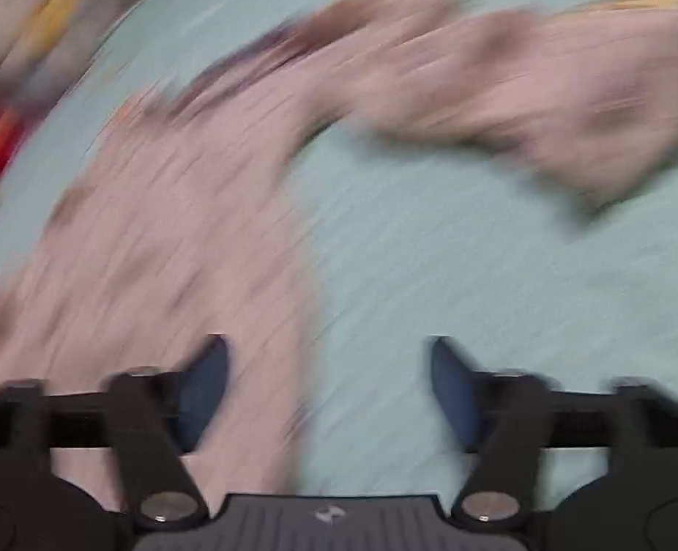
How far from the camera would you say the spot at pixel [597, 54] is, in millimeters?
Looks like 196 millimeters.
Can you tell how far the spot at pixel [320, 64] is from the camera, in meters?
It's roughly 0.410 meters from the lens.
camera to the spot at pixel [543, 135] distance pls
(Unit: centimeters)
Somewhere near 21.9 centimeters.
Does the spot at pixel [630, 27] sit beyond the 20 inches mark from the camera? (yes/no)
no
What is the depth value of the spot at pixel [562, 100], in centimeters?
I'd say 20.0 centimeters.
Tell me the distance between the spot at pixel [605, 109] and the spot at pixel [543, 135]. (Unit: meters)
It's about 0.036 meters.
